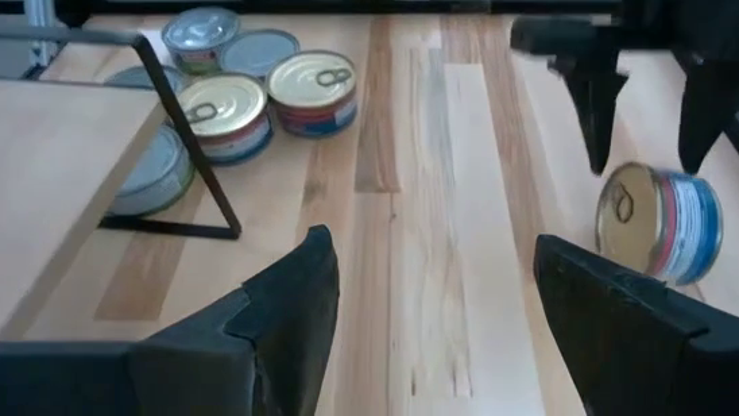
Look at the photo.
Should a centred tool travel towards or away from the left side of the frame to grab the round metal tin near (258,49)?
A: away from B: towards
B
To move the salmon tin near (157,184) away from the middle of the image, do I slide it right or left?
A: left B: right
A
